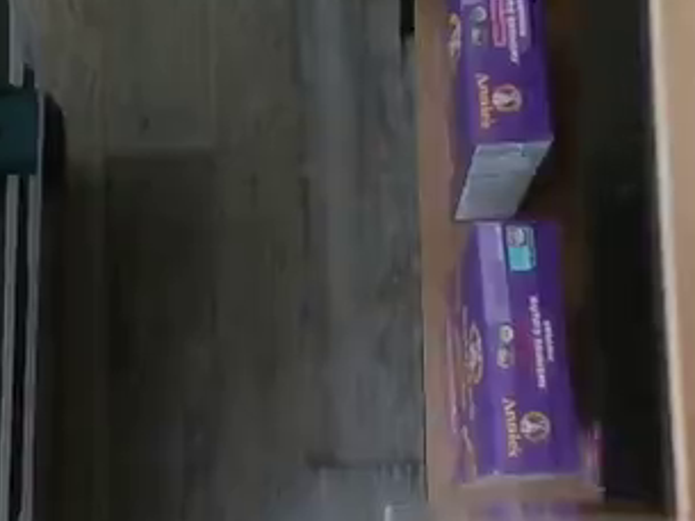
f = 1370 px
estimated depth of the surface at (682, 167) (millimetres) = 294
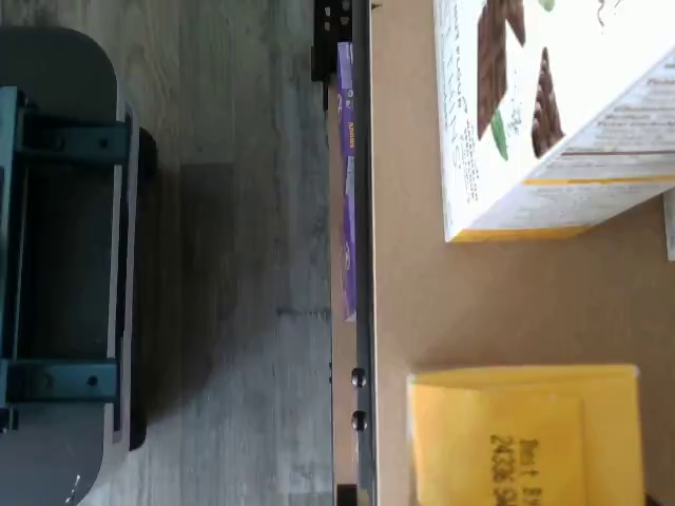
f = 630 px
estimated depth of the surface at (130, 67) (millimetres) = 1033
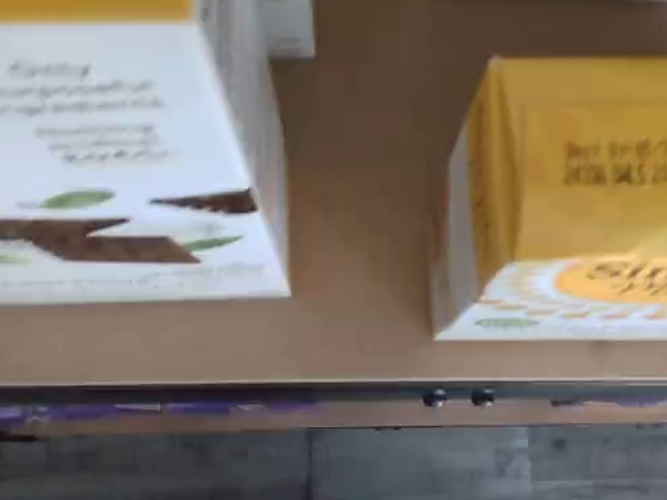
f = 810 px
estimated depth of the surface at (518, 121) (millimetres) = 163
